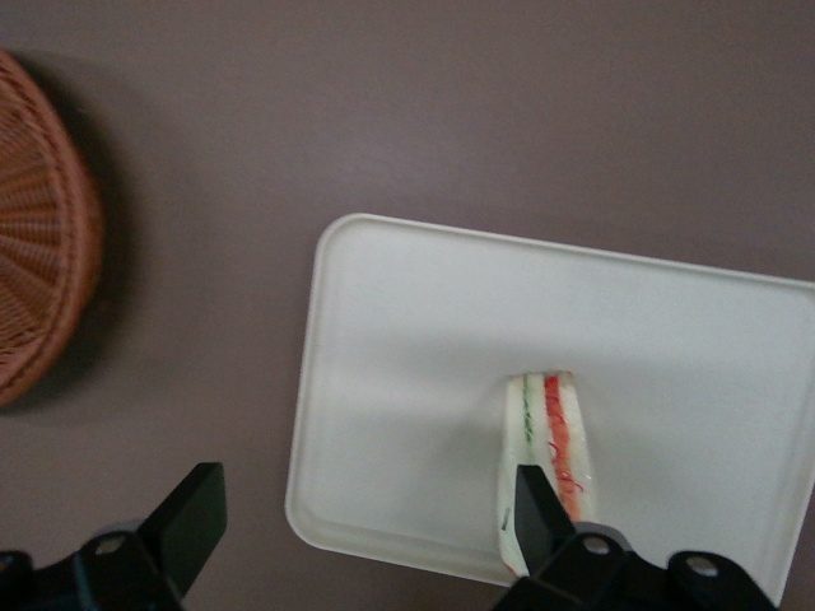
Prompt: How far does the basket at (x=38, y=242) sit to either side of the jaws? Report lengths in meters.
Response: left by 0.274

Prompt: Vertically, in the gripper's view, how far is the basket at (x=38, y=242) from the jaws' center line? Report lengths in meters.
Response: up by 0.069

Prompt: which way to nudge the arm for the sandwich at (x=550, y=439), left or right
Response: right

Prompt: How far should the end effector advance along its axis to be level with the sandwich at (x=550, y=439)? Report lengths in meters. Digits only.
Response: 0.153

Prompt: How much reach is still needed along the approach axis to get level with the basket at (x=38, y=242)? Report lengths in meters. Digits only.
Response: 0.232

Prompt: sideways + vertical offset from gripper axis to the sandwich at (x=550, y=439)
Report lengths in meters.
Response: right by 0.105; down by 0.058

